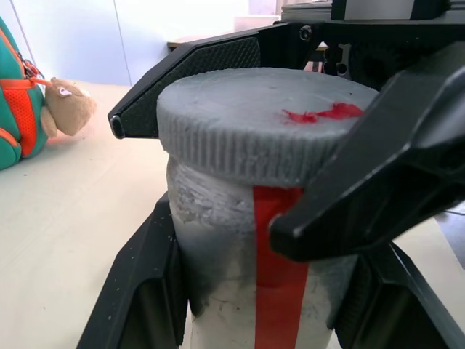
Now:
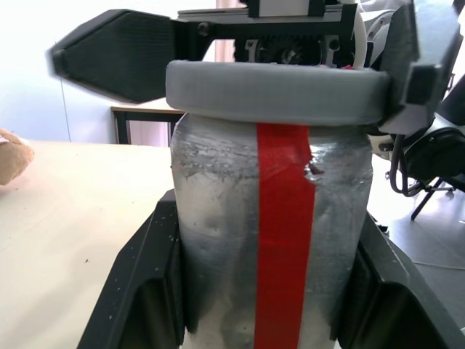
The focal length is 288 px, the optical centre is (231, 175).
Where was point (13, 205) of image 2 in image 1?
[81, 156]
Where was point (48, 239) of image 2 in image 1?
[112, 194]
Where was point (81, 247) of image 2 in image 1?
[141, 204]
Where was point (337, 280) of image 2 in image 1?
on the gripper
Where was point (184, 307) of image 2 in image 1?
on the gripper
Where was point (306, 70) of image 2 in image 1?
moved
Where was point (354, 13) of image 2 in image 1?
out of view
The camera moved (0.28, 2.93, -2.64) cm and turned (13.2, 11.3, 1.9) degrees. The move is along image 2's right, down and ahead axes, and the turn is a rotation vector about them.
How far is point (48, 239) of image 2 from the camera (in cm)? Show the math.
In image 1: (112, 194)
Lens distortion: small
Without the rotation = (112, 194) rotated by (-13.2, -11.3, -1.9) degrees = (32, 275)
Shift in y = 275 - 239 = 36 px
Pixels from centre = 275 - 175 = 100 px
Depth = (focal length × move down - pixels from centre × move ahead) / shift = (288 × 2.93 - 100 × (-2.64)) / 36 = (843.84 - (-264)) / 36 = 1107.84 / 36 = 30.8 cm
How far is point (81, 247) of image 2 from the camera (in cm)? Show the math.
In image 1: (141, 204)
Lens distortion: small
Without the rotation = (141, 204) rotated by (-13.2, -11.3, -1.9) degrees = (68, 285)
Shift in y = 285 - 247 = 38 px
Pixels from centre = 285 - 175 = 110 px
Depth = (focal length × move down - pixels from centre × move ahead) / shift = (288 × 2.93 - 110 × (-2.64)) / 38 = (843.84 - (-290.4)) / 38 = 1134.24 / 38 = 29.8 cm
